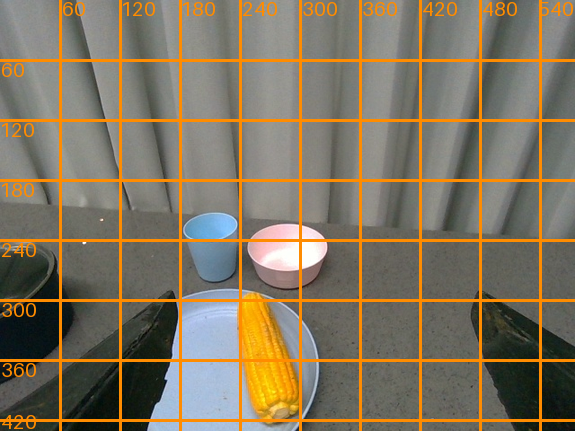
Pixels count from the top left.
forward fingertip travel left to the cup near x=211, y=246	13 in.
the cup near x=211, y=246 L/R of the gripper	Left.
